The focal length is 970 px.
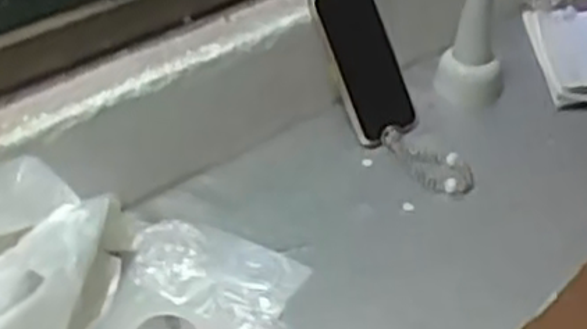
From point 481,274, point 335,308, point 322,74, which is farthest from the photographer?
point 322,74

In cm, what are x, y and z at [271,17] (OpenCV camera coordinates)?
(-2.0, -14.1, 94.8)

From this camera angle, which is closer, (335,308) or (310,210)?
(335,308)

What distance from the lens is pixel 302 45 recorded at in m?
0.952

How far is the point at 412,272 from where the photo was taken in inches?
33.98

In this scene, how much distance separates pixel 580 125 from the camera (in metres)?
0.986

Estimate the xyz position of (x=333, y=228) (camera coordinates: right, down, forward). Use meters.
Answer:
(0.036, 0.058, 0.877)

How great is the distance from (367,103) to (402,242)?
0.518ft

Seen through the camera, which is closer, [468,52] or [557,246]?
[557,246]

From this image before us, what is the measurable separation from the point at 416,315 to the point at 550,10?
0.568 m

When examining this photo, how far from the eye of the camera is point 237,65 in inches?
35.59

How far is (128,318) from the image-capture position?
73.7 centimetres

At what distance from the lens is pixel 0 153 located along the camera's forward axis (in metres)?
0.773

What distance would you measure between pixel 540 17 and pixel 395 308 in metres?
0.525

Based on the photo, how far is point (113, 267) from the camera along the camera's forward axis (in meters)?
0.776

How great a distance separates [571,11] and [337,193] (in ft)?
1.491

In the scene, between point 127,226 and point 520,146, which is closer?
point 127,226

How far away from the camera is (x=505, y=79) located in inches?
40.89

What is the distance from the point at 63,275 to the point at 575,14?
0.734 m

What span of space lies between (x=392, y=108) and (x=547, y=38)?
28.9 cm

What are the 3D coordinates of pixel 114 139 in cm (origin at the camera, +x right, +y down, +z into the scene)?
(-15.1, -2.1, 85.0)

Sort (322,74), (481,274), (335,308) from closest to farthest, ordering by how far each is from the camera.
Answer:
(335,308)
(481,274)
(322,74)

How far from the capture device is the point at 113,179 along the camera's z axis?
86.1cm
